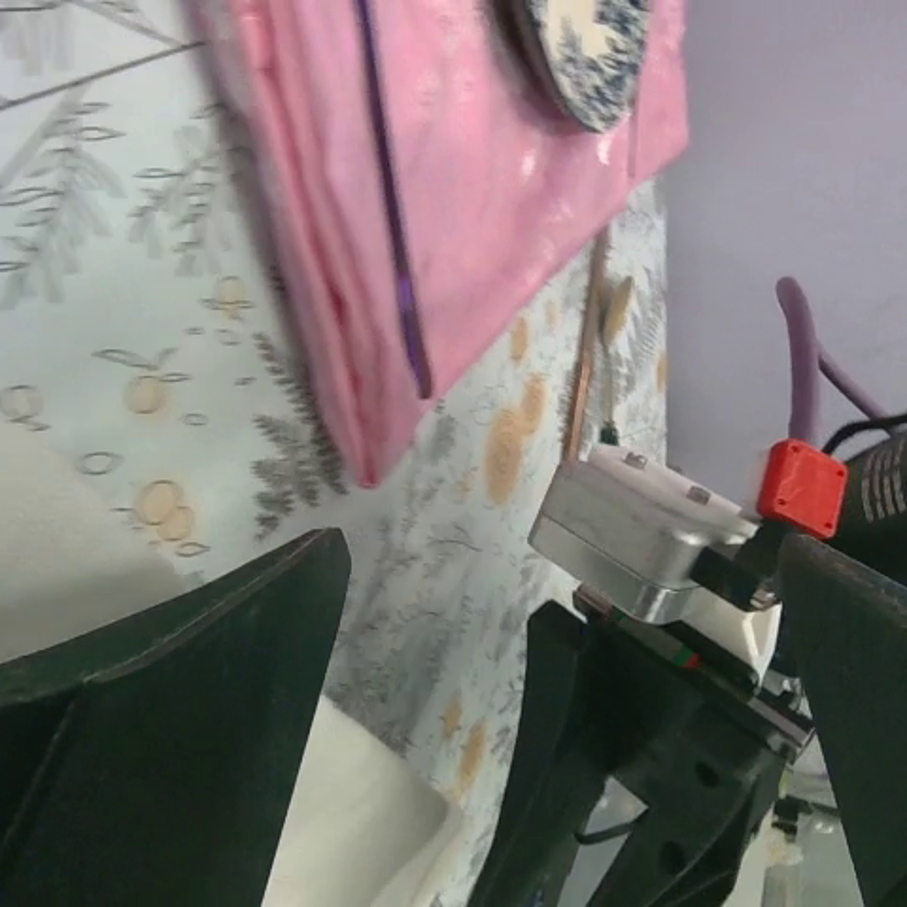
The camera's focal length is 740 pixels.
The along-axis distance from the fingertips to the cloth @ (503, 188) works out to 19.8 cm.
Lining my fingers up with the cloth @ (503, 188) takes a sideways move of 2.6 cm left.
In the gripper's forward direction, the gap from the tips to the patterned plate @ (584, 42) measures 31.1 cm.
